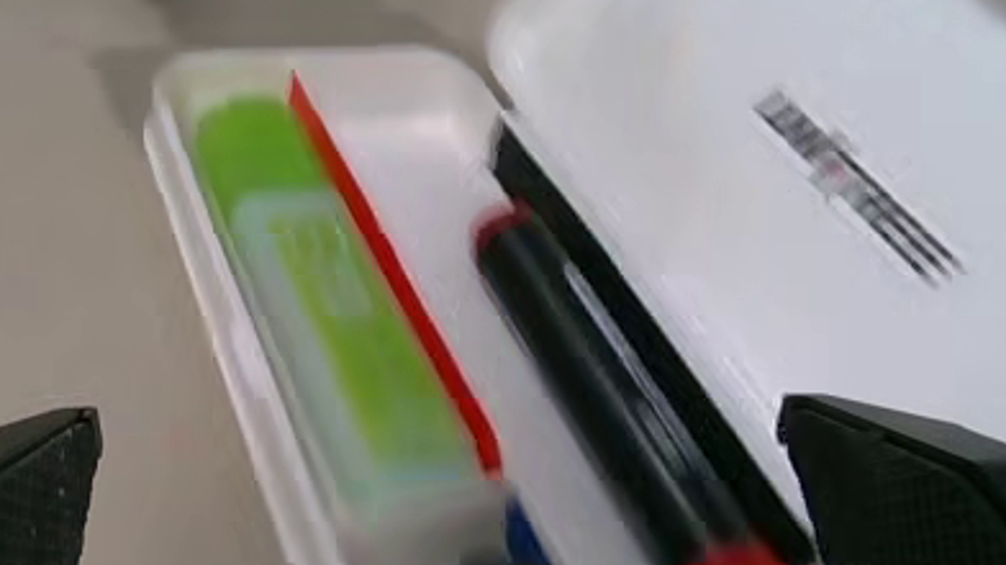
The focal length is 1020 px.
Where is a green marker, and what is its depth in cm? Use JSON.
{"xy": [373, 409], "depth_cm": 19.2}
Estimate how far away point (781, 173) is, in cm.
22.0
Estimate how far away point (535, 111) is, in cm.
27.6
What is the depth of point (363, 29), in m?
0.332
